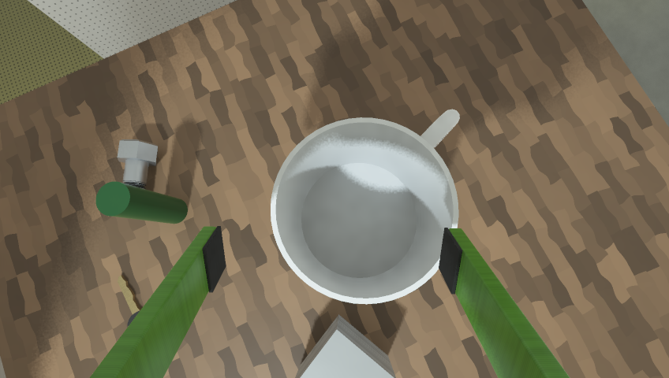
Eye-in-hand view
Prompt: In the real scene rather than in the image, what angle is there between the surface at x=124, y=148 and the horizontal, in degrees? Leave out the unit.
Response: 0

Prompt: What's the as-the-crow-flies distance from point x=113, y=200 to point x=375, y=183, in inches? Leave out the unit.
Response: 6.7

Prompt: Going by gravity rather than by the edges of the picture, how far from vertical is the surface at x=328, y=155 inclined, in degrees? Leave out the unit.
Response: 2

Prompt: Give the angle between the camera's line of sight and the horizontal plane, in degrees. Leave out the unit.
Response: 80

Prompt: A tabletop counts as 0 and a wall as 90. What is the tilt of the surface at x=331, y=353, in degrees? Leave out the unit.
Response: 0

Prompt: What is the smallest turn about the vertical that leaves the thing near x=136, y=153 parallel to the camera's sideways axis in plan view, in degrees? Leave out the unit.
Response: 88

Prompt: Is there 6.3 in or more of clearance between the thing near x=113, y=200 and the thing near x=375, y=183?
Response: No.

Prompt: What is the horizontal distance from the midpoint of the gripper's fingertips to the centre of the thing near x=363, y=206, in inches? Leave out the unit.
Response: 1.0

